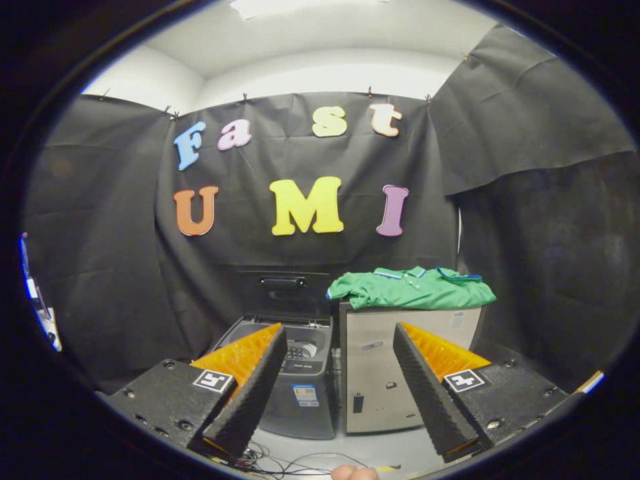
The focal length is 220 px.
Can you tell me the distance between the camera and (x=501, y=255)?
0.639 meters

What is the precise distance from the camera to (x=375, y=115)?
1023 mm

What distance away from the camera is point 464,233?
88.1 cm

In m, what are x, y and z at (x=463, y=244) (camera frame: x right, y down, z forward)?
(0.698, 0.022, 0.887)

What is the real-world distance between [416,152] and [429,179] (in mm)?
190

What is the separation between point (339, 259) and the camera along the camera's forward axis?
42.33 inches

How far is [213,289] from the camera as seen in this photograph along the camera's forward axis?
3.816 ft

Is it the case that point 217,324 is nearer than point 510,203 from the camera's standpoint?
No

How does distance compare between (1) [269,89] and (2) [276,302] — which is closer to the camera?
(2) [276,302]

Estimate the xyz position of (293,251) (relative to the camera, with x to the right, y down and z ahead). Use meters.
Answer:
(-0.139, 0.064, 1.092)

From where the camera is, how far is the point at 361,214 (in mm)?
1046

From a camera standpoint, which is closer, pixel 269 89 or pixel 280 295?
pixel 280 295

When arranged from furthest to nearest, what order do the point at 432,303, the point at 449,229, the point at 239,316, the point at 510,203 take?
the point at 239,316 > the point at 449,229 > the point at 510,203 > the point at 432,303

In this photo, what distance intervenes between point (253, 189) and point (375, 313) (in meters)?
0.929

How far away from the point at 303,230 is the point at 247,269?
1.336 ft

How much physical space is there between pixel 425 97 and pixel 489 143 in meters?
0.736

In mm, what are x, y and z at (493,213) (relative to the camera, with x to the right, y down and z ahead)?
(723, -138, 682)

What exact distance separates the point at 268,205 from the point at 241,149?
16.98 inches

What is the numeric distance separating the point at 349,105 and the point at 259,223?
0.951 m

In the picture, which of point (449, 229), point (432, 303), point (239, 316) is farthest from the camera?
point (239, 316)

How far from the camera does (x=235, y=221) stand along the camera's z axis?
1123 mm

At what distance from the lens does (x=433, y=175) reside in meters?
0.985

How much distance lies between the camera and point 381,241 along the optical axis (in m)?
1.052
